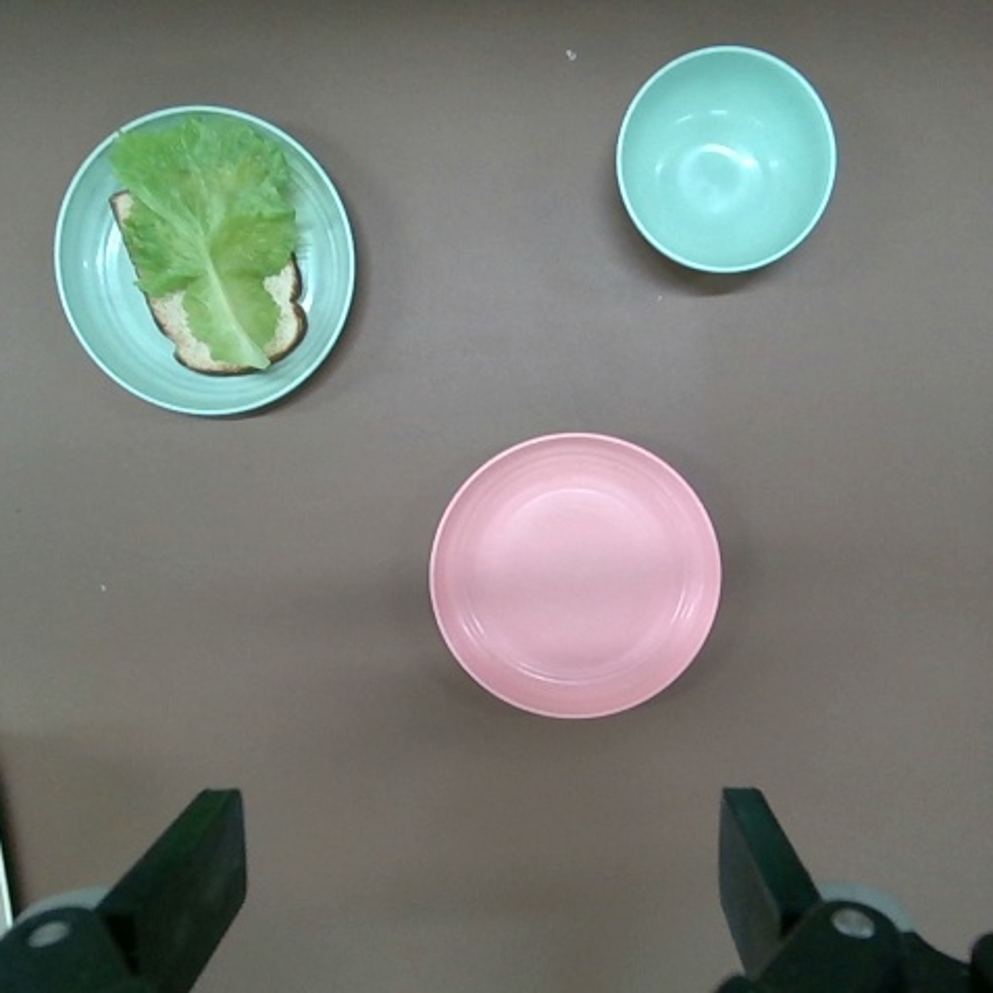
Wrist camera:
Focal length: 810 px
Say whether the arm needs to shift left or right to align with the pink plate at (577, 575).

Right, that's it.

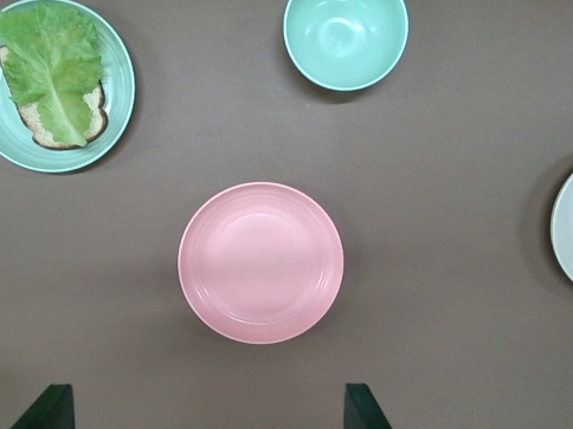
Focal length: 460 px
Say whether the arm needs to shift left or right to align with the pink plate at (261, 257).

Right, that's it.

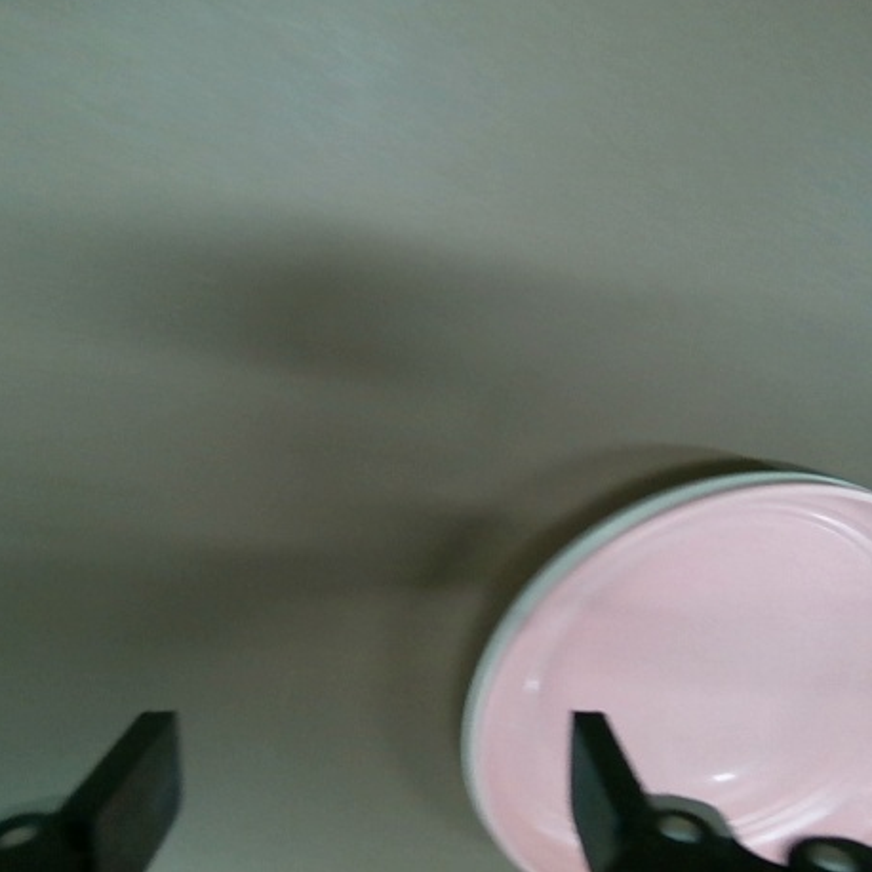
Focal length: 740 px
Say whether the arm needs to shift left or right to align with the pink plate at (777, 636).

Right, that's it.

